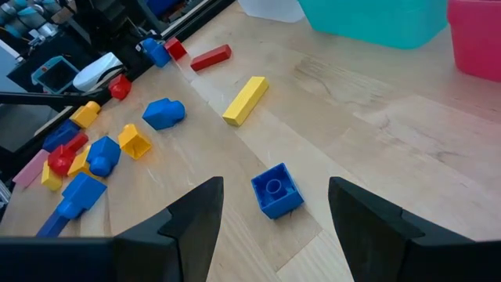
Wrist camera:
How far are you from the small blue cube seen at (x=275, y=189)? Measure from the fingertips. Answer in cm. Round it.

My estimate: 10 cm.

